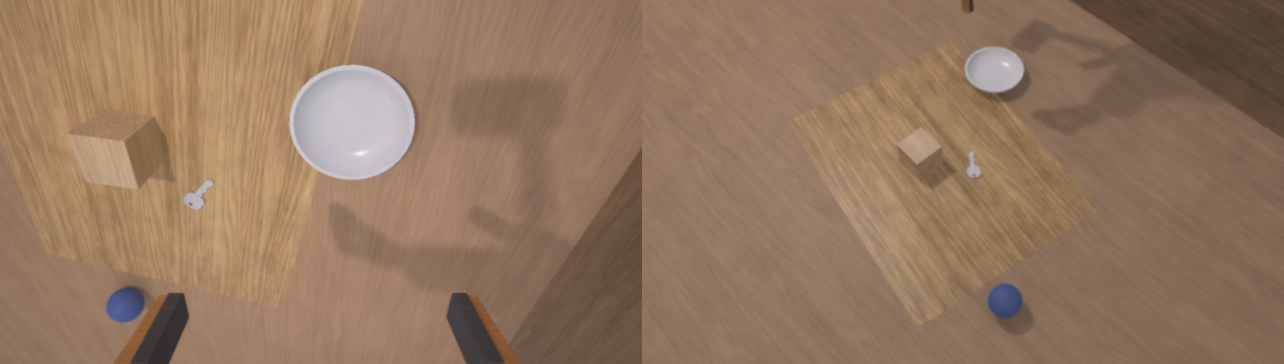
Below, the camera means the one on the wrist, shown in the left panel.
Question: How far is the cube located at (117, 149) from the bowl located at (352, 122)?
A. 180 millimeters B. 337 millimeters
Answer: A. 180 millimeters

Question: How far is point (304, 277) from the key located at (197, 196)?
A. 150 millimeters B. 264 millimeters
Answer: A. 150 millimeters

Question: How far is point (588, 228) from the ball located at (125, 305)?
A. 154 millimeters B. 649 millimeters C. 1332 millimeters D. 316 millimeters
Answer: C. 1332 millimeters

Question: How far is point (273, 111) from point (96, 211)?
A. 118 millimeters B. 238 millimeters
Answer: B. 238 millimeters

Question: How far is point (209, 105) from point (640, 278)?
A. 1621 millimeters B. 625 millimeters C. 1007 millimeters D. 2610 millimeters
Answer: A. 1621 millimeters

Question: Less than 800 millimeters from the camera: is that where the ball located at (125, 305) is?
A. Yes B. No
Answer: A. Yes

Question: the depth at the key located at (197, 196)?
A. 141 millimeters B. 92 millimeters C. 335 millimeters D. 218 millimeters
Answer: C. 335 millimeters

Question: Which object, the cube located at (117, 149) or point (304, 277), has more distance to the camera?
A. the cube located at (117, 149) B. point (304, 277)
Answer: B. point (304, 277)

